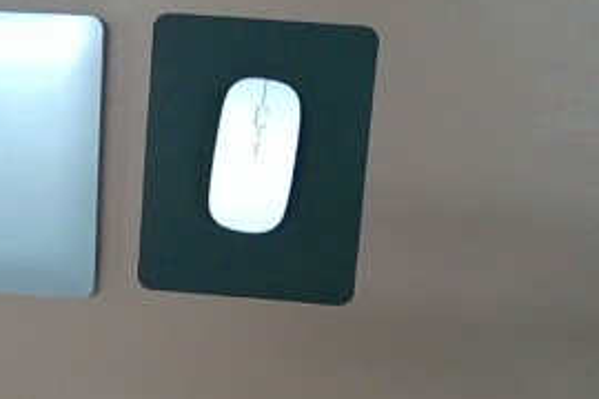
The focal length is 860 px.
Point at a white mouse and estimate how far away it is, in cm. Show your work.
Position in the image: (258, 131)
Edges: (241, 232), (268, 79)
Span in the image = √((268 − 241)² + (232 − 79)²) = 155 px
Actual span ≈ 11.3 cm
Depth = focal length × actual span ÷ span in the image = 860 × 11.3 ÷ 155 = 62.7 cm
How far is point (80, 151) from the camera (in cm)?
64.0
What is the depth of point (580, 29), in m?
0.616
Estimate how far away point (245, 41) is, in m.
0.630
